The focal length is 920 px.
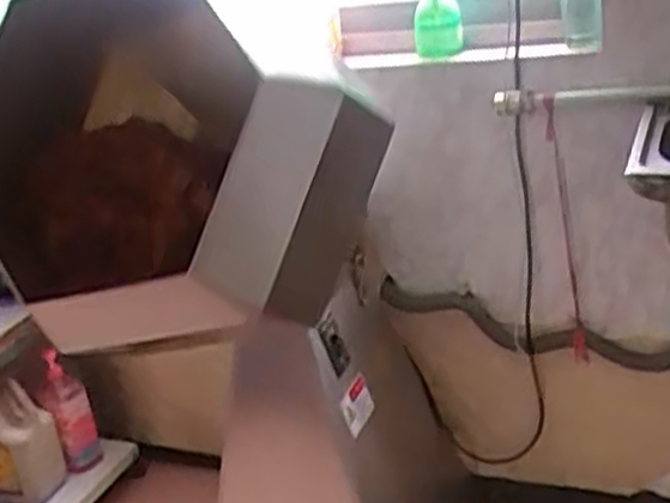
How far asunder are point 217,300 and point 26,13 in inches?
16.43

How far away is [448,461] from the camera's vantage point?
2.013m

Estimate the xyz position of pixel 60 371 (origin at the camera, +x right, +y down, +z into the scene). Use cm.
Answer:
(-61.6, 27.0, 206.7)

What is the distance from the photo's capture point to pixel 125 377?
228.1 cm

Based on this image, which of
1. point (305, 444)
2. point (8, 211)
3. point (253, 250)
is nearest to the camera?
point (253, 250)

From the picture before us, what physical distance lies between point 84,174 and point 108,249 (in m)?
0.105

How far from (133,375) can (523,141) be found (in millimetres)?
1162

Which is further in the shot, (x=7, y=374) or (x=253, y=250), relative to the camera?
(x=7, y=374)

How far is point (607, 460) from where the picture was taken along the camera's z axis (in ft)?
6.026

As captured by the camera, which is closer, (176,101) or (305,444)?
(176,101)

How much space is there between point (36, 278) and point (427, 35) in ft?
2.740

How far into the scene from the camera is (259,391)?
80.39 inches

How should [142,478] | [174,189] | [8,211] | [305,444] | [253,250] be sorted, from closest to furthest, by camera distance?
[253,250]
[8,211]
[174,189]
[305,444]
[142,478]

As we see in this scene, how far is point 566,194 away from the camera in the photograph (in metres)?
1.652

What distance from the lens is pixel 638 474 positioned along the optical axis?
181.0cm

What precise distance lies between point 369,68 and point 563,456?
2.884 ft

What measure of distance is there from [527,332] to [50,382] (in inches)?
41.90

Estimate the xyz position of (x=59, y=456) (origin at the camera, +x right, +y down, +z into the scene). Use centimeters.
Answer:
(-61.8, 46.0, 206.9)

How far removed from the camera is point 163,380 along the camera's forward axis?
221.4 cm

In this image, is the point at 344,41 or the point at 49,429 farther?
the point at 49,429

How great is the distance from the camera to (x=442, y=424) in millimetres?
2008

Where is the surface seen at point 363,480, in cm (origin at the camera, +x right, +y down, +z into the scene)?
(6.4, 50.7, 203.9)

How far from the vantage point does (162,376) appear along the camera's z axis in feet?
7.272
